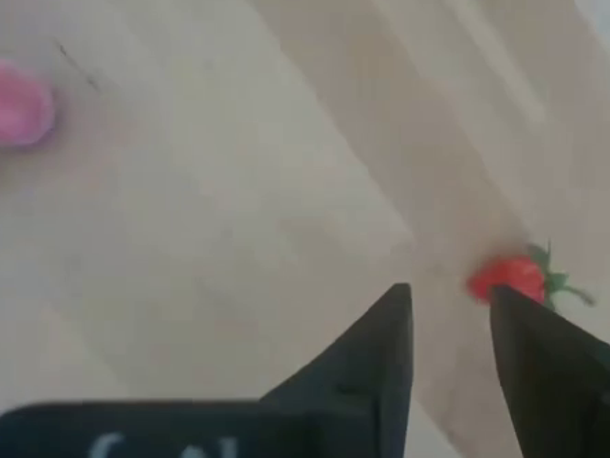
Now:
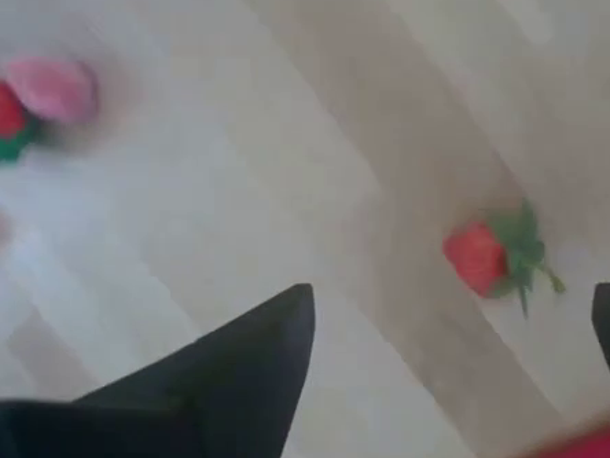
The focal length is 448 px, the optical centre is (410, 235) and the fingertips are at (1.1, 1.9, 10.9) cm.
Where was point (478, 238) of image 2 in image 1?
[525, 266]
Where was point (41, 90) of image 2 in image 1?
[4, 101]
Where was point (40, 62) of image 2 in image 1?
[11, 70]
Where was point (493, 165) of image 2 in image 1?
[503, 214]
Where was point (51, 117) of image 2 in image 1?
out of view
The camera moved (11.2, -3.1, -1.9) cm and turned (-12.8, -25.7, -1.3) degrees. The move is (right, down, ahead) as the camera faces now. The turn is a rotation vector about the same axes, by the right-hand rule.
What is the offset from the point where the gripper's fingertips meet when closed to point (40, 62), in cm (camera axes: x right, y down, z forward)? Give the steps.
Same point in image 1: (11, 70)
Lens distortion: small
Without the rotation = (11, 70) rotated by (12.8, 25.7, 1.3) degrees = (265, -5)
Parallax in x = 265 - 40 = 225 px
Pixels from centre = 265 - 410 = -145 px
Depth = (focal length * move right - pixels from centre * move ahead) / parallax = (448 * 11.2 - (-145) * (-1.9)) / 225 = (5017.6 - 275.5) / 225 = 4742.1 / 225 = 21.1 cm
Right of the camera ~ -17.6 cm
Down from the camera ~ -8.2 cm
Offset = (right, down, depth) - fingertips = (-17.6, -8.2, 21.1) - (1.1, 1.9, 10.9) = (-18.7, -10.1, 10.2) cm
Would the fingertips close on that exact spot? no
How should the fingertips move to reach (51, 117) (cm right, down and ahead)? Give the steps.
Same point in image 1: out of view, so can't triangulate
Depth by eye ~ 21.2 cm
Right of the camera ~ -17.2 cm
Down from the camera ~ -5.7 cm
Offset = (right, down, depth) - fingertips = (-17.2, -5.7, 21.2) - (1.1, 1.9, 10.9) = (-18.3, -7.6, 10.3) cm
Would the fingertips close on that exact spot? no
